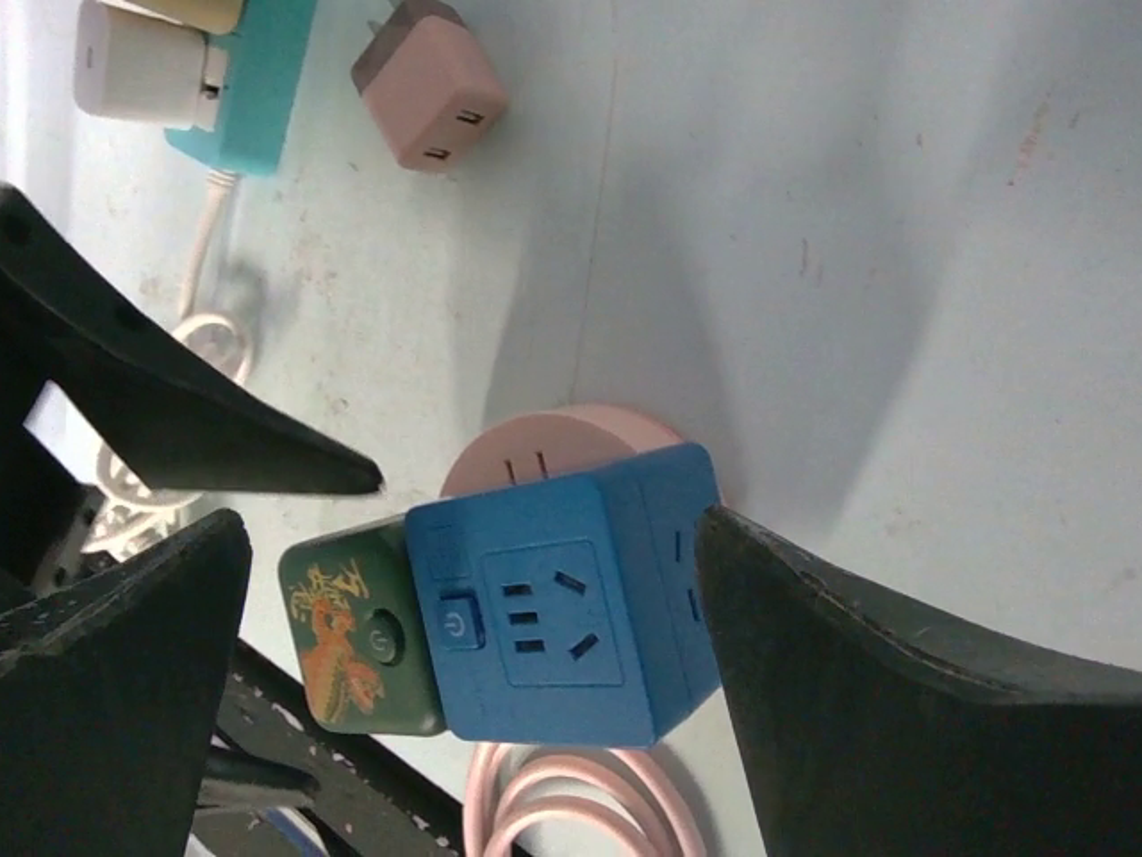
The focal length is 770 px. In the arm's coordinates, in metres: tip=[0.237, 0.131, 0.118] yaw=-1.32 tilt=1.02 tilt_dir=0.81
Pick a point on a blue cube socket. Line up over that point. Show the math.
Blue cube socket: at (552, 557)
Where the gripper would land: (540, 504)
Offset right in the picture ~ 0.002 m
Offset up in the picture ~ -0.011 m
Picture right, in the arm's axes = (cos(yaw), sin(yaw)) = (cos(-1.32), sin(-1.32)) = (0.248, -0.969)
Picture up, in the arm's axes = (-sin(yaw), cos(yaw)) = (0.969, 0.248)
Move = offset right * picture right + offset up * picture up = 0.002 * (0.248, -0.969) + (-0.011) * (0.969, 0.248) = (-0.010, -0.005) m
Target = tip + move = (0.237, 0.131) + (-0.010, -0.005) = (0.227, 0.126) m
Distance to move = sqrt((-0.010)**2 + (-0.005)**2) = 0.011 m
Lined up to begin with (within 0.02 m)? 0.011 < 0.02, so yes
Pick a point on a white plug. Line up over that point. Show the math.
White plug: at (147, 72)
Where the gripper would land: (540, 504)
Offset right in the picture ~ -0.211 m
Offset up in the picture ~ 0.152 m
Picture right, in the arm's axes = (cos(yaw), sin(yaw)) = (cos(-1.32), sin(-1.32)) = (0.248, -0.969)
Picture up, in the arm's axes = (-sin(yaw), cos(yaw)) = (0.969, 0.248)
Move = offset right * picture right + offset up * picture up = -0.211 * (0.248, -0.969) + 0.152 * (0.969, 0.248) = (0.095, 0.242) m
Target = tip + move = (0.237, 0.131) + (0.095, 0.242) = (0.332, 0.373) m
Distance to move = sqrt(0.095**2 + 0.242**2) = 0.260 m
Lined up to begin with (within 0.02 m)? 0.260 >= 0.02, so no
